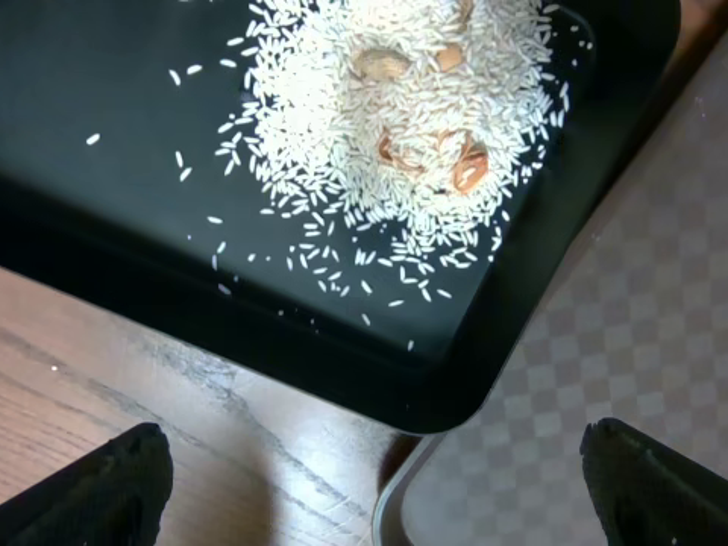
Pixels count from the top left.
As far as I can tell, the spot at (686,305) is 8.7 in from the camera.
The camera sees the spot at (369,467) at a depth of 9.6 in.
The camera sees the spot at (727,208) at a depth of 8.3 in.
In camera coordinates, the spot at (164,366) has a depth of 9.0 in.
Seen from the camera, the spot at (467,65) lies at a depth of 7.6 in.
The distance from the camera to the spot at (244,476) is 9.6 in.
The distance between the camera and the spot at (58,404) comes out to 9.2 in.
